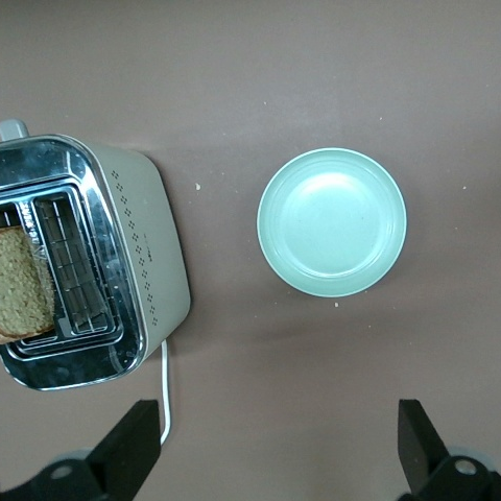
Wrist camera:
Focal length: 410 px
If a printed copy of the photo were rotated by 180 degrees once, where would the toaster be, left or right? Right
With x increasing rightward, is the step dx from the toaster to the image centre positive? Yes
